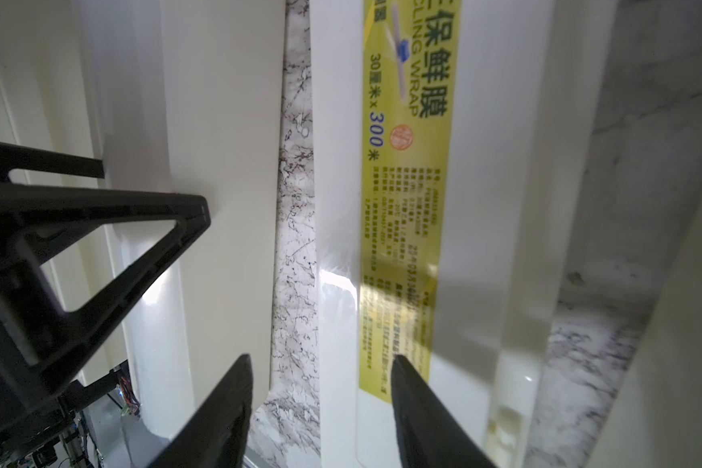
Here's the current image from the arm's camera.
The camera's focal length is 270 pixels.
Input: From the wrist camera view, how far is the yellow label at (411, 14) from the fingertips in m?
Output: 0.115
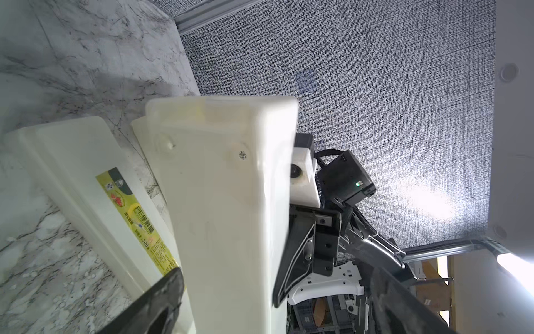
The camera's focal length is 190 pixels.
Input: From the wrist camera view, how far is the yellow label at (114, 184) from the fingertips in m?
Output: 0.274
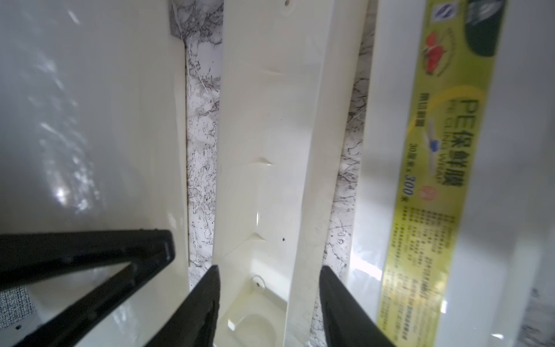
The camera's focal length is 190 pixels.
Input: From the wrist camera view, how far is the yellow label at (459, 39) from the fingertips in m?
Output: 0.141
